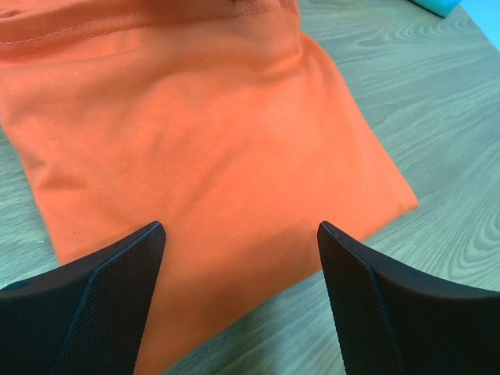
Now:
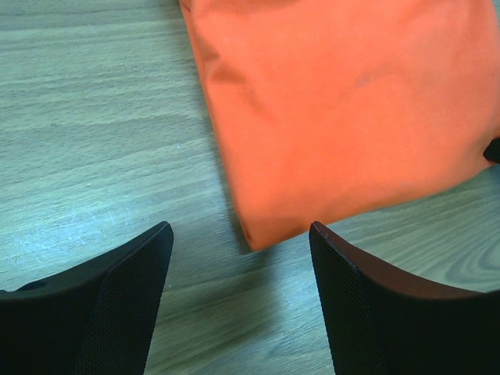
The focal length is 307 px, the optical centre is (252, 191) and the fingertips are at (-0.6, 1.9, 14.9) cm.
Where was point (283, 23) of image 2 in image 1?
[129, 117]
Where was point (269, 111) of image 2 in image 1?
[125, 213]
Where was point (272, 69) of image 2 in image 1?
[120, 167]
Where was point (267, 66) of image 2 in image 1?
[114, 164]
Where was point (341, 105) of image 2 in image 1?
[206, 191]
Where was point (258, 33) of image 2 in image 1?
[98, 133]
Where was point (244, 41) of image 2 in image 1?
[80, 142]
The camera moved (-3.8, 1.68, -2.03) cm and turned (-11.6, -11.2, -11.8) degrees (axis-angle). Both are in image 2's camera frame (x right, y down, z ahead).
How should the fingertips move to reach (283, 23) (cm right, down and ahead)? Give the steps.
In image 1: (129, 117)
Lens distortion: small
Corrected for the turn = (129, 117) rotated by (11.6, 11.2, 11.8) degrees = (212, 34)
Disparity in x = 212 - 283 = -71 px
Pixels from centre = 212 - 252 = -40 px
Depth = (focal length × move right - pixels from centre × move ahead) / disparity = (307 × (-3.8) - (-40) × (-2.03)) / (-71) = (-1166.6 - 81.2) / (-71) = -1247.8 / (-71) = 17.6 cm
Right of the camera = (x - centre x) × depth / focal length = (283 - 252) × 17.6 / 307 = 1.8 cm
Down from the camera = (y - centre y) × depth / focal length = (23 - 191) × 17.6 / 307 = -9.6 cm
Offset = (right, down, depth) - fingertips = (1.8, -9.6, 17.6) - (-0.6, 1.9, 14.9) = (2.4, -11.5, 2.7) cm
Between the fingers? no
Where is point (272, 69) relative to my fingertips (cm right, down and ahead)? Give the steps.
In image 1: (120, 167)
Lens distortion: small
Corrected for the turn = (120, 167) rotated by (11.6, 11.2, 11.8) degrees = (196, 86)
Disparity in x = 196 - 272 = -76 px
Pixels from centre = 196 - 252 = -56 px
Depth = (focal length × move right - pixels from centre × move ahead) / disparity = (307 × (-3.8) - (-56) × (-2.03)) / (-76) = (-1166.6 - 113.68) / (-76) = -1280.28 / (-76) = 16.8 cm
Right of the camera = (x - centre x) × depth / focal length = (272 - 252) × 16.8 / 307 = 1.1 cm
Down from the camera = (y - centre y) × depth / focal length = (69 - 191) × 16.8 / 307 = -6.7 cm
Offset = (right, down, depth) - fingertips = (1.1, -6.7, 16.8) - (-0.6, 1.9, 14.9) = (1.7, -8.6, 1.9) cm
Between the fingers? no
